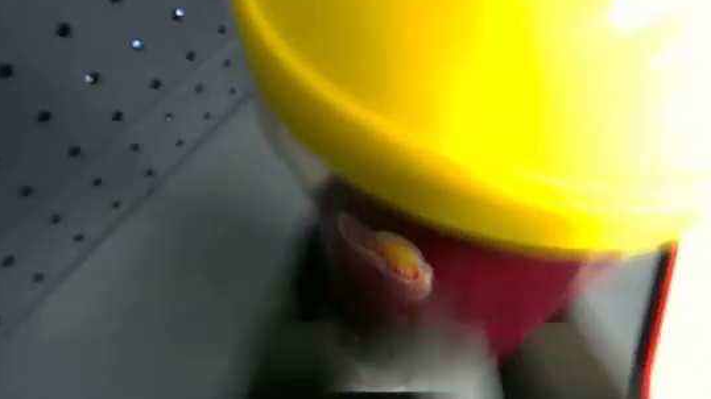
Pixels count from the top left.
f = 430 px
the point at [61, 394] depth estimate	206 millimetres
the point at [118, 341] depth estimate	219 millimetres
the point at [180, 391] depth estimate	210 millimetres
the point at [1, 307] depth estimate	206 millimetres
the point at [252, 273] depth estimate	240 millimetres
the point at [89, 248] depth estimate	236 millimetres
